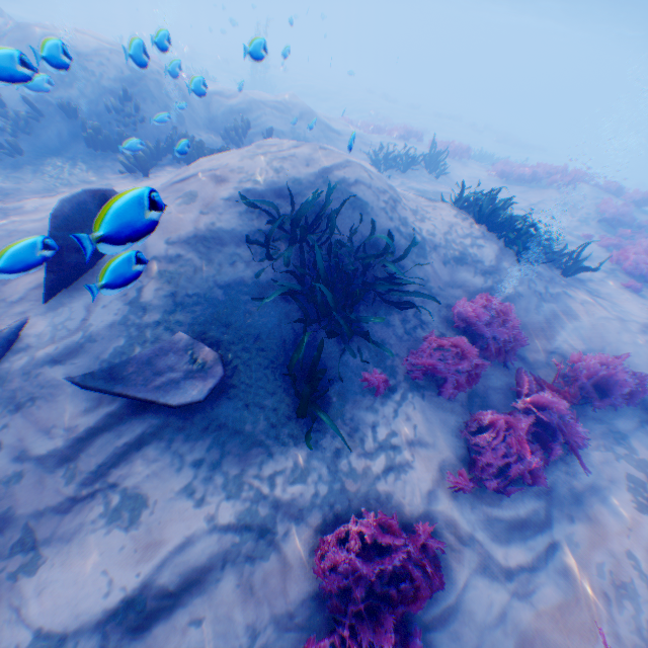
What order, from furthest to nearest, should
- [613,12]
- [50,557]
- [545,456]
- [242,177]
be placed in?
[613,12]
[242,177]
[545,456]
[50,557]

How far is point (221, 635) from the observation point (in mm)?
3025

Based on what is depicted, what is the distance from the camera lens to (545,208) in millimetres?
14266

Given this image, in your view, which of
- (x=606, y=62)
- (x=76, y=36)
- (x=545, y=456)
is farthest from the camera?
(x=606, y=62)

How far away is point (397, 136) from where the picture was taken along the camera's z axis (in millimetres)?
19500

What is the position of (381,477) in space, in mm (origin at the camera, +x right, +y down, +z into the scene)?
(693, 1859, 3926)

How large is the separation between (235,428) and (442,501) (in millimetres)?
2682

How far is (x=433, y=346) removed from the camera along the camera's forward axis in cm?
544

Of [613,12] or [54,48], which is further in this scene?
[613,12]

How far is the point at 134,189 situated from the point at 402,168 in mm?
14083

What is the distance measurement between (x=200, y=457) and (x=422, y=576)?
2.59 meters

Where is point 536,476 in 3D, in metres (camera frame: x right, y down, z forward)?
(2.79, 2.00, 4.26)

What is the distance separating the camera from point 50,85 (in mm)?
7406

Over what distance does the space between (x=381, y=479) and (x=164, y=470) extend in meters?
2.48

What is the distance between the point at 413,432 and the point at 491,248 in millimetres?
5003

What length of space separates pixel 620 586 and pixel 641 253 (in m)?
10.5

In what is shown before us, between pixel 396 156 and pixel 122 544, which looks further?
pixel 396 156

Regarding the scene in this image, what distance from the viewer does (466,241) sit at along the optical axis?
721 cm

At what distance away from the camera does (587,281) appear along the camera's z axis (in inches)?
356

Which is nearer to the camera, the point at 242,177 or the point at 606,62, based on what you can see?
the point at 242,177

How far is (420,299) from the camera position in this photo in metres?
5.84

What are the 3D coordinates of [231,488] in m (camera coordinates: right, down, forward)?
(-1.02, 1.82, 3.58)

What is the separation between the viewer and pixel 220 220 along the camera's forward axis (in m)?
5.38
